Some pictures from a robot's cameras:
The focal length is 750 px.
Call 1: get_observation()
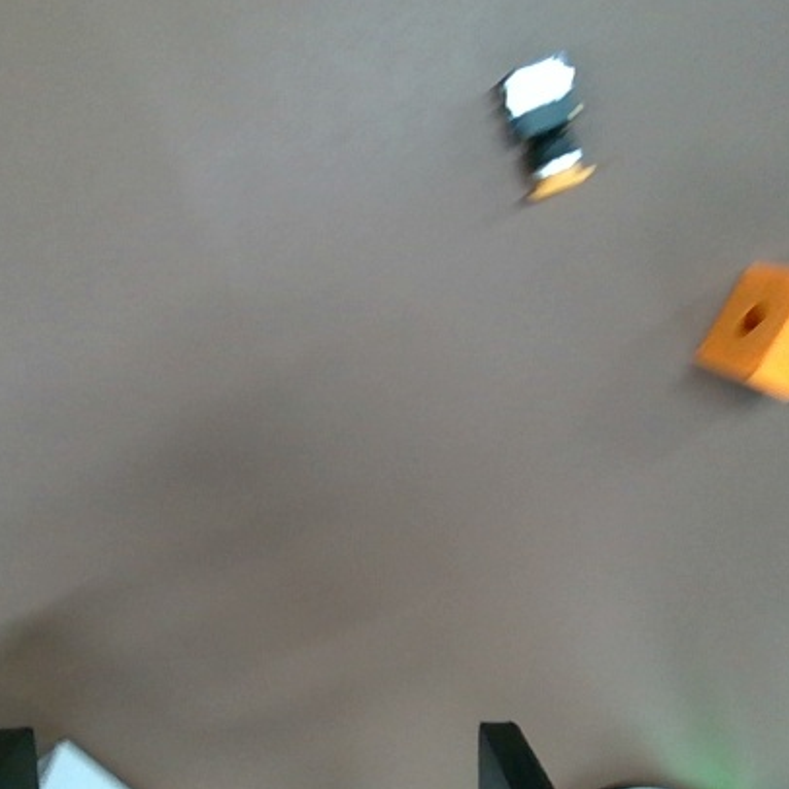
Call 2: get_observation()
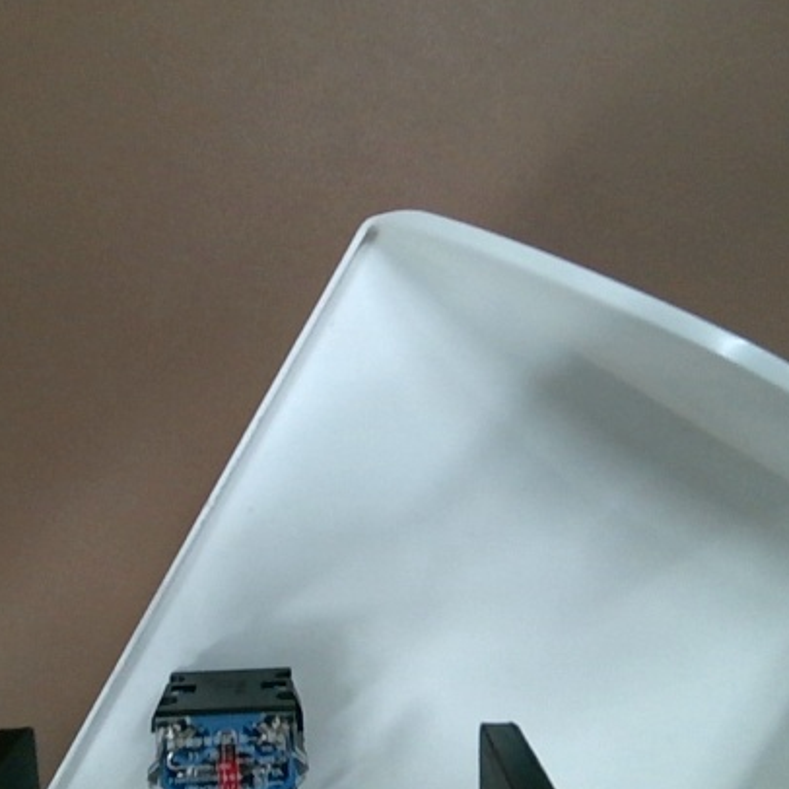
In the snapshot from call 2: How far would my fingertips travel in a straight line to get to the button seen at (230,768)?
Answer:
Approx. 2.0 cm
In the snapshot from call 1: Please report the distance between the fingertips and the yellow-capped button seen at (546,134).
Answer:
Approx. 43.2 cm
